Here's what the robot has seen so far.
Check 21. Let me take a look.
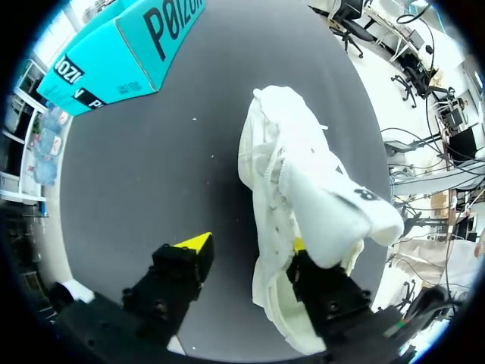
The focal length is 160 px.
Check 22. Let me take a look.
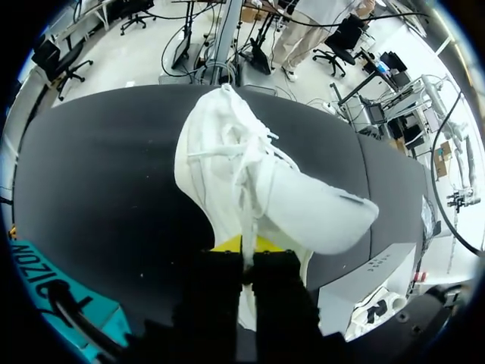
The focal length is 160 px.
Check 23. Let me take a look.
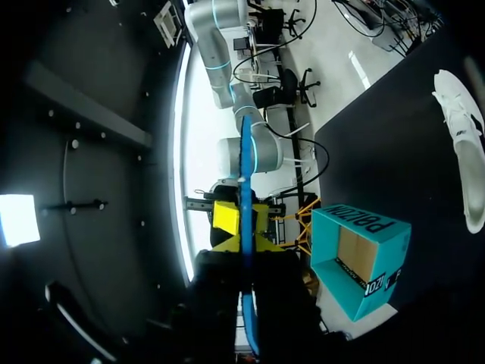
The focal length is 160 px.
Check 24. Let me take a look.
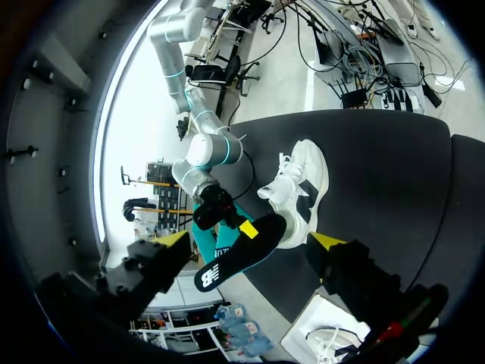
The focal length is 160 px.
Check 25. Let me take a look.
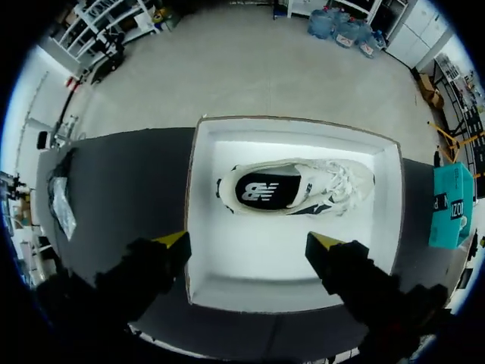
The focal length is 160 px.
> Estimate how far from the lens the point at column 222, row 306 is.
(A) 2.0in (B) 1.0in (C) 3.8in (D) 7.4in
D
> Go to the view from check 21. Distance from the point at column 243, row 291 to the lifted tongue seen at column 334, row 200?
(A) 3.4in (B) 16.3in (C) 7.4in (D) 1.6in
C
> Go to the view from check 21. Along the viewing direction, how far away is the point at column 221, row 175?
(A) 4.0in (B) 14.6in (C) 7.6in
C
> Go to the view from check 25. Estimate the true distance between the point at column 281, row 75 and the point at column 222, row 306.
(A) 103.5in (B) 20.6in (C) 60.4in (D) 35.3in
C
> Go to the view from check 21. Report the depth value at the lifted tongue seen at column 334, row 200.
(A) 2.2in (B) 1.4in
A
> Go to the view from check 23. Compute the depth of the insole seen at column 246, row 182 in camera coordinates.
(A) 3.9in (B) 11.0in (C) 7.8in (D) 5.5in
A
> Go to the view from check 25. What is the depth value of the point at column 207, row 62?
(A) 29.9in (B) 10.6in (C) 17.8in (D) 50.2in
D
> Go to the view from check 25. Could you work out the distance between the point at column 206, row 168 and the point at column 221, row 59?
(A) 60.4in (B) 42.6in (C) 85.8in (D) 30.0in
A
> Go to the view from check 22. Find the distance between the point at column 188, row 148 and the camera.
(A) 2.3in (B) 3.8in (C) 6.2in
C
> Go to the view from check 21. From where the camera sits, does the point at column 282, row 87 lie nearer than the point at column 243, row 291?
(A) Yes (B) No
B
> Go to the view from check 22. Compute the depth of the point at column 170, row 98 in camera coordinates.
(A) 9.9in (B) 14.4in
A
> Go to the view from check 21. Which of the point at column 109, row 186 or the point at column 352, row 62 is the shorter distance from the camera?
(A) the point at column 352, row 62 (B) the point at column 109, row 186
B
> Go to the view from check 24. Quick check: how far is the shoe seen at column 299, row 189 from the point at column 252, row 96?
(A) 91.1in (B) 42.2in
A
